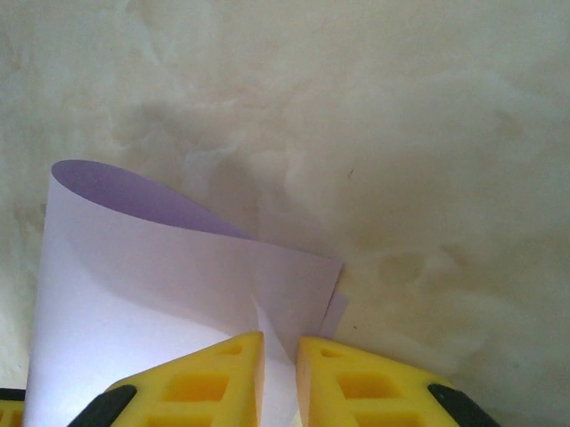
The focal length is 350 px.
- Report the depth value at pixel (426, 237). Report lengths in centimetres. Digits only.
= 7.1
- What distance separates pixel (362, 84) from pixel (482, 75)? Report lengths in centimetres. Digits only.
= 2.3
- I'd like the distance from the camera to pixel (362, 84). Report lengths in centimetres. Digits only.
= 7.4
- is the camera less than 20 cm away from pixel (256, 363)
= yes
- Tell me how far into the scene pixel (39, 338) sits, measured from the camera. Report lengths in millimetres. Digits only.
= 110
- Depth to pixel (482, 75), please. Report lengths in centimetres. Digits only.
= 6.2
